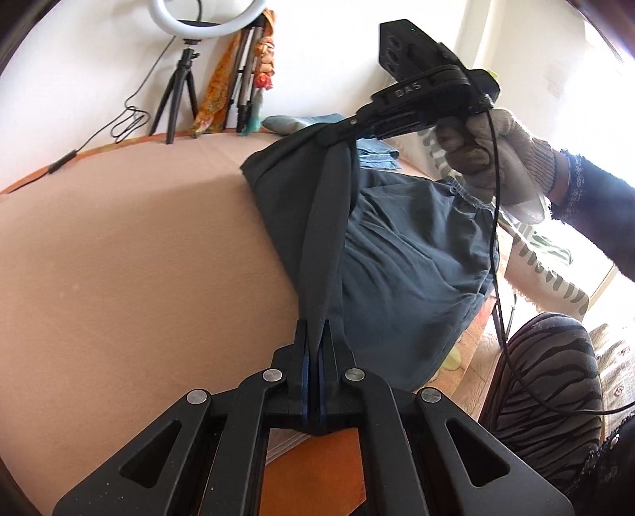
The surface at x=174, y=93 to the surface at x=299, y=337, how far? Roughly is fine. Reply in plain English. Measured in 3D, the distance from the surface at x=174, y=93 to the surface at x=299, y=337 is 488 mm.
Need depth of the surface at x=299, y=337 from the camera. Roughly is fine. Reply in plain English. As far as I can tell, the surface at x=299, y=337 is 103 mm from the camera.
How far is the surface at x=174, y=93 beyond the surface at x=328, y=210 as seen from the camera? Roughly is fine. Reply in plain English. Taking the surface at x=328, y=210 as the reference, the surface at x=174, y=93 is farther away by 167 mm.
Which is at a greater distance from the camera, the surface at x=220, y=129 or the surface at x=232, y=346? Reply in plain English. Seen from the camera, of the surface at x=220, y=129 and the surface at x=232, y=346 the further one is the surface at x=220, y=129.
